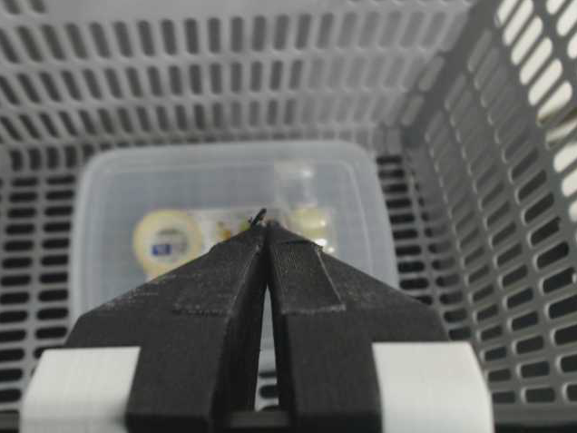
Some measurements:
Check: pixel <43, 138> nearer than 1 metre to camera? Yes
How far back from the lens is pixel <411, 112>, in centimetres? 49.8 centimetres
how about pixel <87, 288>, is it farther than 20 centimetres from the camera Yes
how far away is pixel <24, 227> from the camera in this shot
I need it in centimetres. 44.9 centimetres
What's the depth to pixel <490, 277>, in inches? 16.2 inches
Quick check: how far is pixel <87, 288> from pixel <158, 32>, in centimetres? 18.1 centimetres
